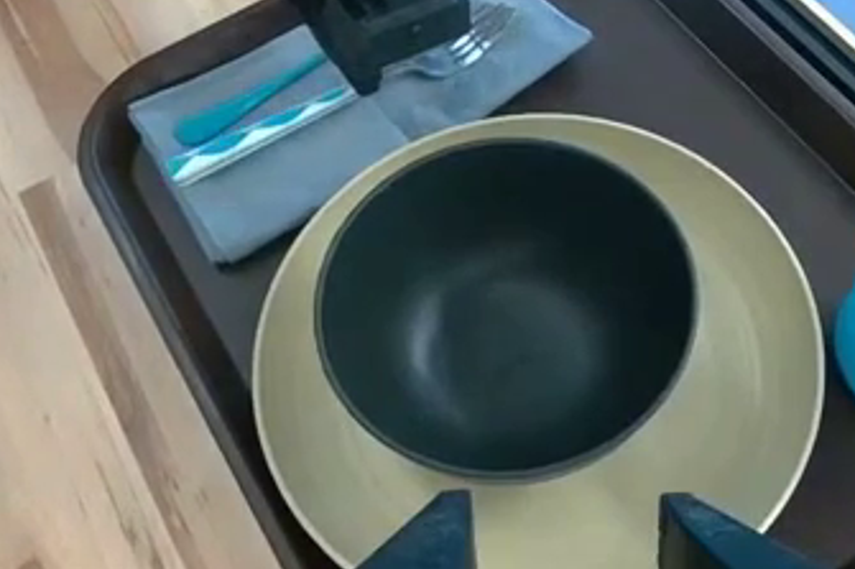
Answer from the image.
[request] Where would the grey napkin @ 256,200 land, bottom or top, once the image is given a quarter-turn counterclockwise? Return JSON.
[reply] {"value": "bottom"}
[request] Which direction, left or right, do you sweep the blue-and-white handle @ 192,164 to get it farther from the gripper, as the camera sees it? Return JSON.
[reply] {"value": "left"}
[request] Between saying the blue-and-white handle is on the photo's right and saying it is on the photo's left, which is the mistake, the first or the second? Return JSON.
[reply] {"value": "the first"}
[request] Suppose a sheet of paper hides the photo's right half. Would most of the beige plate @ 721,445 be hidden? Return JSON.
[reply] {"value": "yes"}
